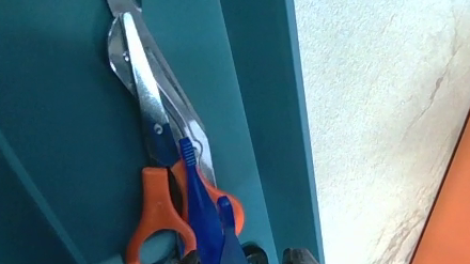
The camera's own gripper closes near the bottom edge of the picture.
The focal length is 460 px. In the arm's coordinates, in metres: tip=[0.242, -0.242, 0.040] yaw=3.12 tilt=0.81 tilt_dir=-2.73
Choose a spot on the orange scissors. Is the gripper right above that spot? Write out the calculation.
Orange scissors: at (166, 208)
Spot straight below the gripper: (220, 237)
Error right in the picture ≈ -0.015 m
Error up in the picture ≈ 0.015 m
Picture right, in the arm's axes = (cos(yaw), sin(yaw)) = (cos(3.12), sin(3.12)) = (-1.000, 0.022)
Picture up, in the arm's axes = (-sin(yaw), cos(yaw)) = (-0.022, -1.000)
Move = error right × picture right + error up × picture up = -0.015 × (-1.000, 0.022) + 0.015 × (-0.022, -1.000) = (0.015, -0.015) m
Goal = tip + move = (0.242, -0.242) + (0.015, -0.015) = (0.257, -0.257) m
Distance to move = √(0.015² + (-0.015)²) = 0.021 m
Lined up (within 0.02 m)? 0.021 ≥ 0.02, so no
